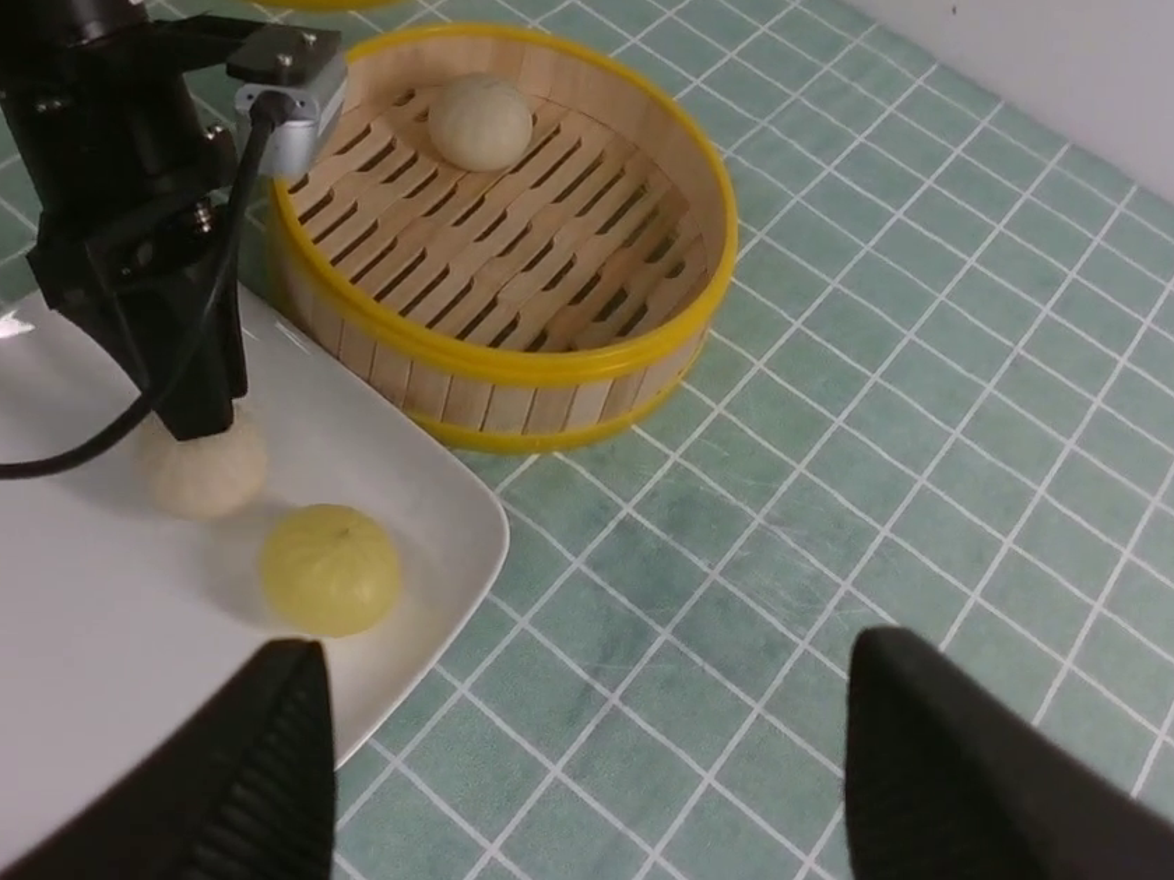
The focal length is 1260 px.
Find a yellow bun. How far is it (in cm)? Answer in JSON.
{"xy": [333, 581], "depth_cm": 48.5}
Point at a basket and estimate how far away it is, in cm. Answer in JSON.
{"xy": [513, 291], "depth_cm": 61.3}
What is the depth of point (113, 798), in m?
0.088
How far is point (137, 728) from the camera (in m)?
0.475
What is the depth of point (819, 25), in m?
0.841
